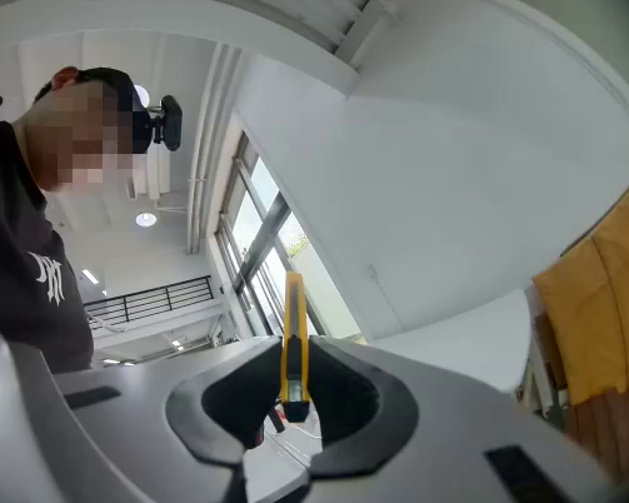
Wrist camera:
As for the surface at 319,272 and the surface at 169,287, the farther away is the surface at 169,287.
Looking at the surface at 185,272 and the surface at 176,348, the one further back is the surface at 176,348.
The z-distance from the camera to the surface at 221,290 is 14.2 ft.
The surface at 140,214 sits 10.6 ft from the camera.
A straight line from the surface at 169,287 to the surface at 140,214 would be 7.0 ft long.
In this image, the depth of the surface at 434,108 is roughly 2.7 ft.
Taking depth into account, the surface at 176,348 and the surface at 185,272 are 11.2 ft apart.
